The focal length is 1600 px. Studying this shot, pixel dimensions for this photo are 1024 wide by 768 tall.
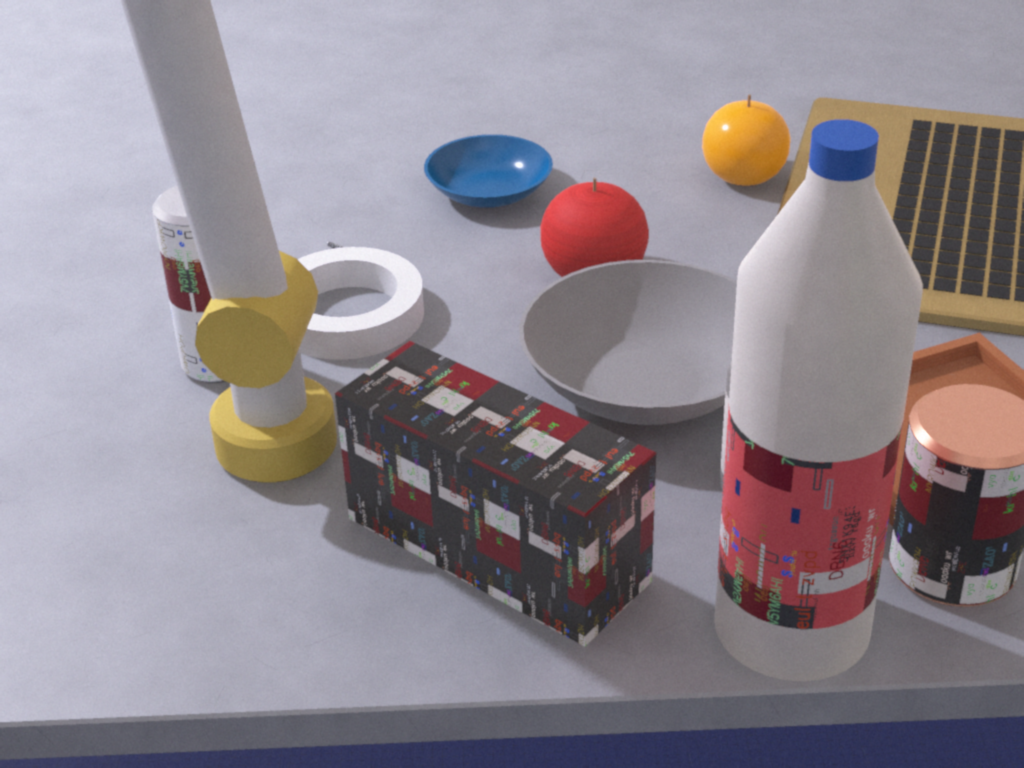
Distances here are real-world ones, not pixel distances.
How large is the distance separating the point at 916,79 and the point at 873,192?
77.6 centimetres

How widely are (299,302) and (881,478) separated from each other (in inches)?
14.75

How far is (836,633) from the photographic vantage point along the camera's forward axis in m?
0.858

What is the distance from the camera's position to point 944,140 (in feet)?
4.390

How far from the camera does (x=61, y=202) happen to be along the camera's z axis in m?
1.321

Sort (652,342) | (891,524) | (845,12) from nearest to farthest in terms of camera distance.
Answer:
1. (891,524)
2. (652,342)
3. (845,12)

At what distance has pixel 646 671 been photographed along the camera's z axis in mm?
885

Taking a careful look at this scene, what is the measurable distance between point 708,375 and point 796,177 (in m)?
0.275

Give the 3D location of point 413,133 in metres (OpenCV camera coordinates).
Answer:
(-0.086, -0.219, 1.401)

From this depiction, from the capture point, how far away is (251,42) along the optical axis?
1.563 meters

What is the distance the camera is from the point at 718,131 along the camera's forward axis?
1.279 metres

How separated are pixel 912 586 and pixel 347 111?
735 millimetres

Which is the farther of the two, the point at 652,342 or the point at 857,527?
the point at 652,342

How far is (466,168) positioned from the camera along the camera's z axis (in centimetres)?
133.4

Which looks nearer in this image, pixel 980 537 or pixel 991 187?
pixel 980 537

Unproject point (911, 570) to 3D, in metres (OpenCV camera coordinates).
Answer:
(0.229, 0.107, 0.918)

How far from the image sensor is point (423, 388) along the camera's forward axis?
0.935 metres
